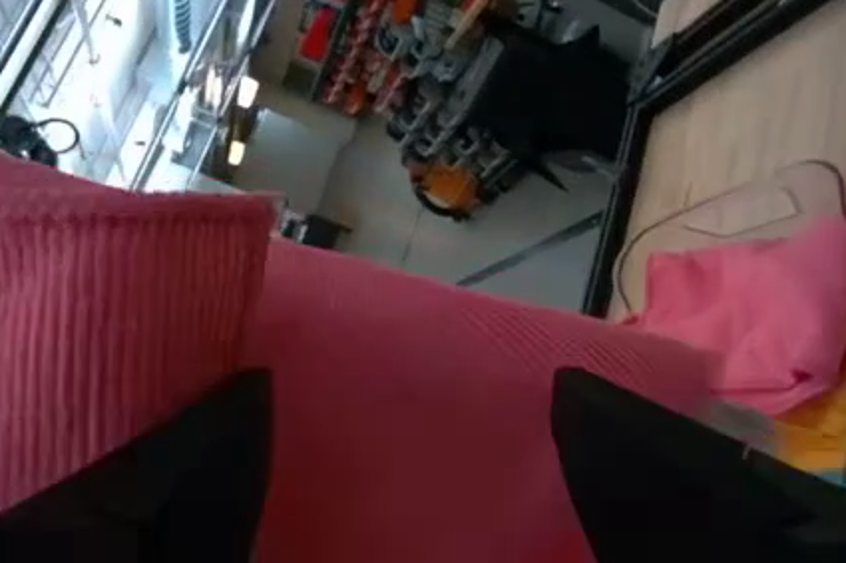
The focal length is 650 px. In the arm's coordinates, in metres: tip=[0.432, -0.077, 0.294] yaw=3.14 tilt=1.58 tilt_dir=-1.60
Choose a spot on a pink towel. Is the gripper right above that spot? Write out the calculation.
Pink towel: pixel (751, 301)
Spot straight below the gripper: (424, 402)
Gap right in the image ≈ 0.040 m
Gap up in the image ≈ 0.233 m
Image right, in the arm's axes = (cos(yaw), sin(yaw)) = (cos(3.14), sin(3.14)) = (-1.000, 0.002)
Image up, in the arm's axes = (-sin(yaw), cos(yaw)) = (-0.002, -1.000)
Move = gap right · image right + gap up · image up = 0.040 · (-1.000, 0.002) + 0.233 · (-0.002, -1.000) = (-0.040, -0.233) m
Target = tip + move = (0.432, -0.077) + (-0.040, -0.233) = (0.392, -0.310) m
Length of the move = √((-0.040)² + (-0.233)²) = 0.236 m
Lined up (within 0.02 m)? 0.236 ≥ 0.02, so no
